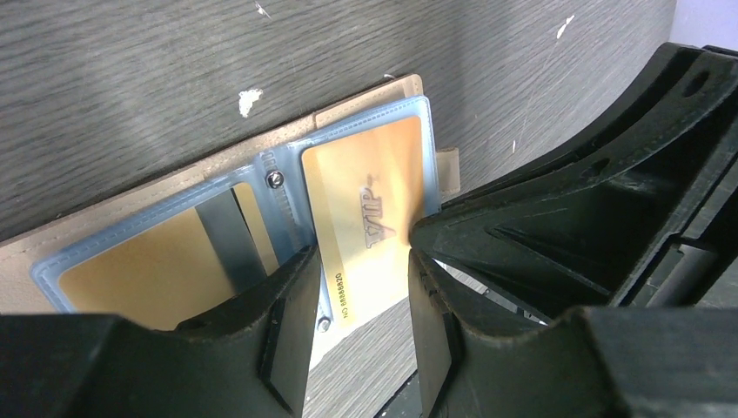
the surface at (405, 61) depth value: 0.162m
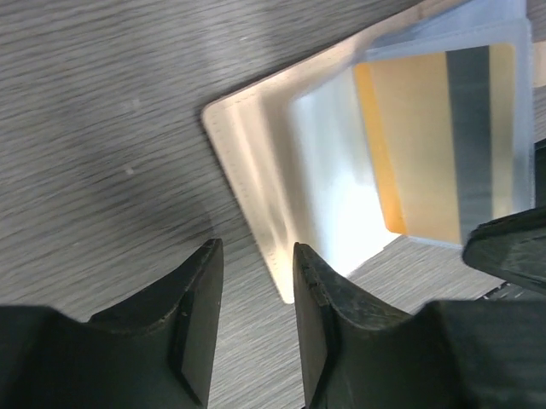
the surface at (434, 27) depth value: 0.158m
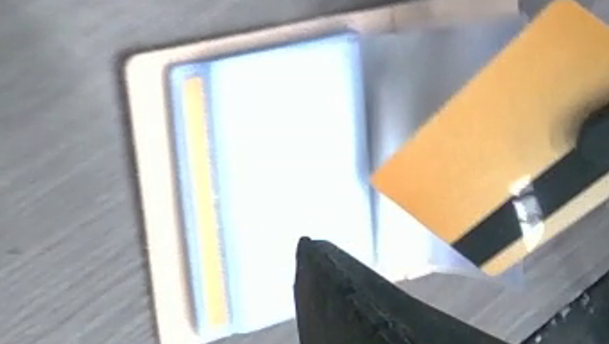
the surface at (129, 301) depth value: 0.254m
